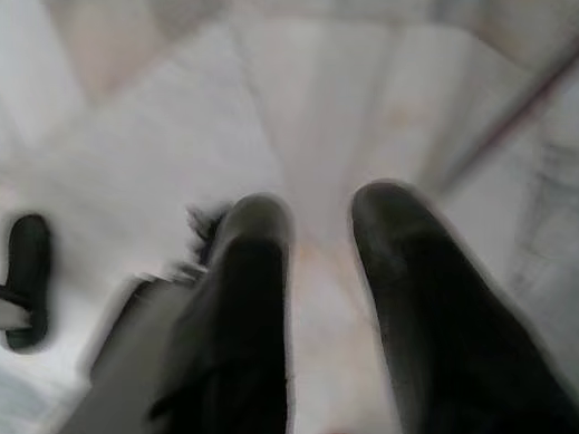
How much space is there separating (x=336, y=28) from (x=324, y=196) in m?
0.23

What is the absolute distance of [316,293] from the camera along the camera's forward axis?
2.132 ft

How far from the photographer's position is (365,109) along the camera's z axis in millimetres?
628

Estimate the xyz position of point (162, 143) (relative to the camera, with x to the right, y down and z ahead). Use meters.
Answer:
(-0.177, -0.103, 0.617)

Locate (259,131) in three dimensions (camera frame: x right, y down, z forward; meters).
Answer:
(-0.042, -0.119, 0.623)

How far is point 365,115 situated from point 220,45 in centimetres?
22.3

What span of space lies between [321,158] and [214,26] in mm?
236

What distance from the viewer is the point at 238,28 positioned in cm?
60.8

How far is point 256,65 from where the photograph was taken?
0.61 metres

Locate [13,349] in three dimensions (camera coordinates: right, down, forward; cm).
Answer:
(-38.5, 18.6, 61.7)

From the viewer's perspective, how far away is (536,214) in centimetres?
65.4

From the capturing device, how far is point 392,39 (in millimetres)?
620

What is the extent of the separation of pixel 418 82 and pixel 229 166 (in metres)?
0.29

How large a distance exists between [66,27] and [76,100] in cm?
10.3

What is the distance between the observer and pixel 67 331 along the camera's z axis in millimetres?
638

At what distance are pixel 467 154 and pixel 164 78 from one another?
0.43 meters

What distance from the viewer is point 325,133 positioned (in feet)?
2.06

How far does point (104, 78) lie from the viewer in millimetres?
606
